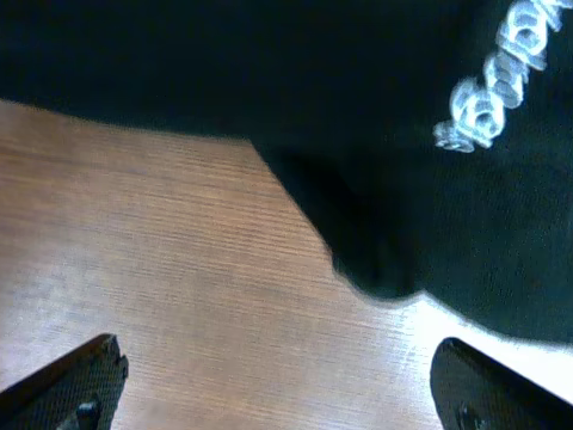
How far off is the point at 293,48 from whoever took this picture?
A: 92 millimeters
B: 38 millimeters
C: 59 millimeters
A
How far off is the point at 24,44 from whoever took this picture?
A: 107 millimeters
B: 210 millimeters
A
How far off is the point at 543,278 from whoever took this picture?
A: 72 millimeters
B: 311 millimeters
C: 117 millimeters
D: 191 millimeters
C
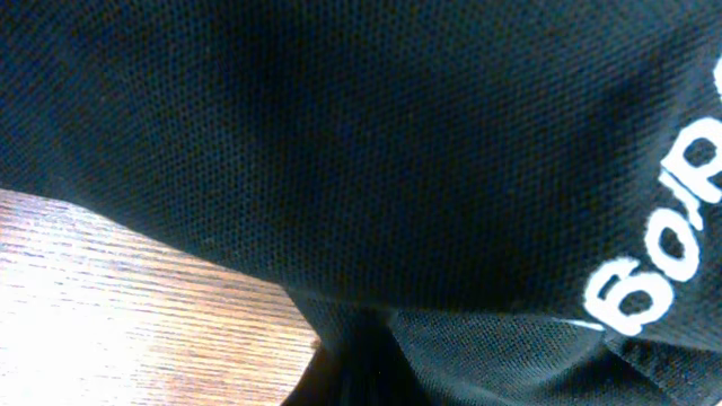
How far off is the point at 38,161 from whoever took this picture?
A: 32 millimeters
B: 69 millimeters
B
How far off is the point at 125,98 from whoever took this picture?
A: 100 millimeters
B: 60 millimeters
B
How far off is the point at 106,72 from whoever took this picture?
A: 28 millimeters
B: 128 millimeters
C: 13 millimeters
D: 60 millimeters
D
